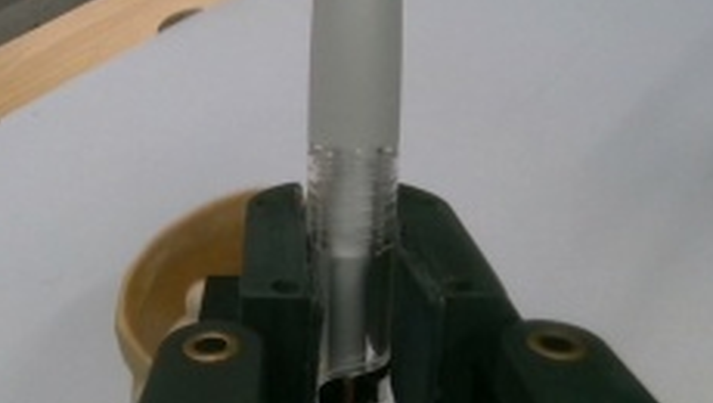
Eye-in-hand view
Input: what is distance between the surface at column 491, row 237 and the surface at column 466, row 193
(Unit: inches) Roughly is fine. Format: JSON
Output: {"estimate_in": 1}
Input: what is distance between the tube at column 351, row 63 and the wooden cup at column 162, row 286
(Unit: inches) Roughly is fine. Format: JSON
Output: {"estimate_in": 6}
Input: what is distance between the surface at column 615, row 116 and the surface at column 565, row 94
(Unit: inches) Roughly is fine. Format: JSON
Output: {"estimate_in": 1}
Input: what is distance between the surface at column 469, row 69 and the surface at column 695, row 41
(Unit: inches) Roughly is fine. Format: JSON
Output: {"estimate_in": 5}
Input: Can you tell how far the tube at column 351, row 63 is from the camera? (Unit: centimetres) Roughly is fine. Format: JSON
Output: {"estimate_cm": 9}
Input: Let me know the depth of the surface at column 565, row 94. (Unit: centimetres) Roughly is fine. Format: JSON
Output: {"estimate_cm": 38}
